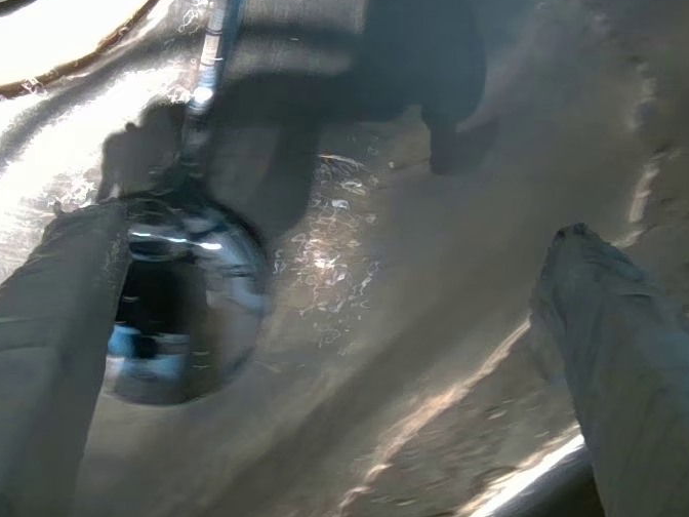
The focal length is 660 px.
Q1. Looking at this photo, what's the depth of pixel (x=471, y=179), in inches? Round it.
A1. The camera is 7in from pixel (x=471, y=179).

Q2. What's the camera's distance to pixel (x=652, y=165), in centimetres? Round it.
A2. I'd say 18cm.

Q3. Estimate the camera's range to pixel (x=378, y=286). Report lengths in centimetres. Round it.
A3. The camera is 18cm from pixel (x=378, y=286).

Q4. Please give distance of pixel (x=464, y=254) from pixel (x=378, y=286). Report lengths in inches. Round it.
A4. roughly 1in

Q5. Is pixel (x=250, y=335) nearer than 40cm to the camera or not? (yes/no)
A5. Yes

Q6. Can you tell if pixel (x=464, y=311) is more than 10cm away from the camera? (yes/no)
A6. Yes

